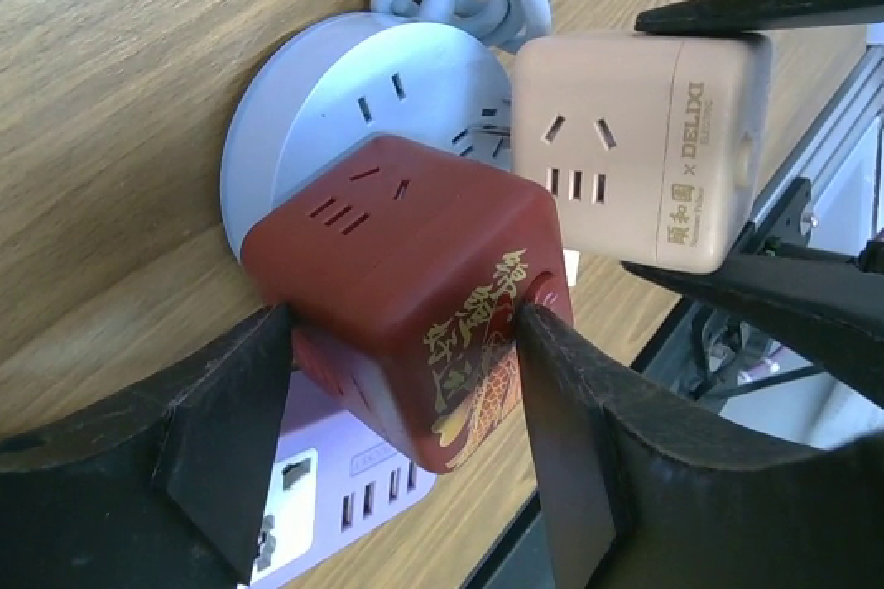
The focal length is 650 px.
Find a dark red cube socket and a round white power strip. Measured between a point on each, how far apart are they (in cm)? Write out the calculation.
Dark red cube socket: pixel (408, 285), depth ≈ 12.6 cm
Round white power strip: pixel (341, 103), depth ≈ 16.9 cm
Difference across the image ≈ 4.8 cm
Depth difference = 16.9 - 12.6 = 4.3 cm
Total distance = √(difference across the image² + depth difference²) = √(4.8² + 4.3²) = 6.4 cm
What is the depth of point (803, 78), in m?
0.498
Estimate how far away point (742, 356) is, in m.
0.488
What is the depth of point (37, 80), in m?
0.151
